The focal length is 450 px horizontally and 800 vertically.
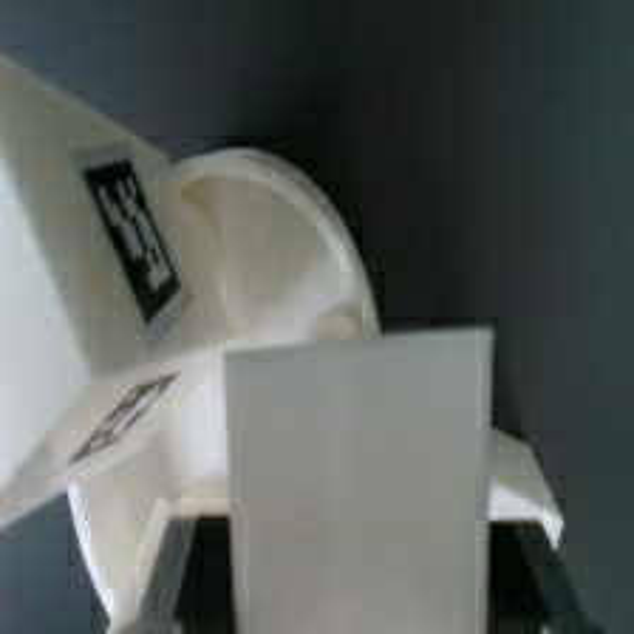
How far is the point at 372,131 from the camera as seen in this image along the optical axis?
15.0 centimetres

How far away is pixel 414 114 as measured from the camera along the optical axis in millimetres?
147

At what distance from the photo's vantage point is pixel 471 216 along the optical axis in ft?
0.49

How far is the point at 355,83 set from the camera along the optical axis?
0.15 meters

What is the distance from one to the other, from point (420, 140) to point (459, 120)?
0.042ft

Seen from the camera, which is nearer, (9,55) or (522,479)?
(522,479)

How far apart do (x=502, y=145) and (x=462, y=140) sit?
0.041 ft

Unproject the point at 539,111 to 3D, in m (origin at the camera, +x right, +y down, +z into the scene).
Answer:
(0.069, -0.036, 0.143)

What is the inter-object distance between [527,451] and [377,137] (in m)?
0.08

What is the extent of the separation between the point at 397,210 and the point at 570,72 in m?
0.06

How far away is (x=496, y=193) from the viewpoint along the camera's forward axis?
148mm

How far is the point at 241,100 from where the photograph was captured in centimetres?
15.2

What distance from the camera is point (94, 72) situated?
15.6cm

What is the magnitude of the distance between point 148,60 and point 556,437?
6.29 inches

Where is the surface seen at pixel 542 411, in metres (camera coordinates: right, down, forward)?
(0.077, 0.020, 0.157)

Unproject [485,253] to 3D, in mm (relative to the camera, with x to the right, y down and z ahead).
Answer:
(55, -11, 151)

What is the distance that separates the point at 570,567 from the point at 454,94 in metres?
0.11

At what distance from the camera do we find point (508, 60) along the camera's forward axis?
0.466ft

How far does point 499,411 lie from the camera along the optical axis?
15.8 centimetres
